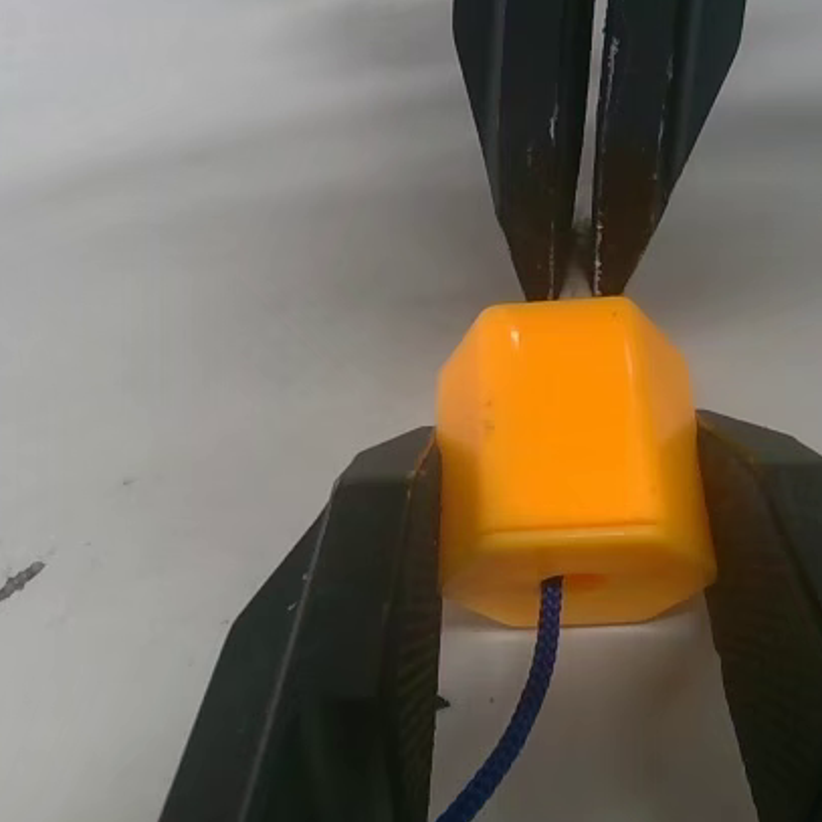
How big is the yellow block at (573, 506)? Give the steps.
Actual size: about 3.8 cm
Edge pixels: (556, 302), (584, 624)
Size in pixels = sqrt((584 - 556)^2 + (624 - 302)^2) = 323 px
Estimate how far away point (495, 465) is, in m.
0.083
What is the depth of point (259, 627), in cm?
6.5
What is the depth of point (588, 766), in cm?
8.8
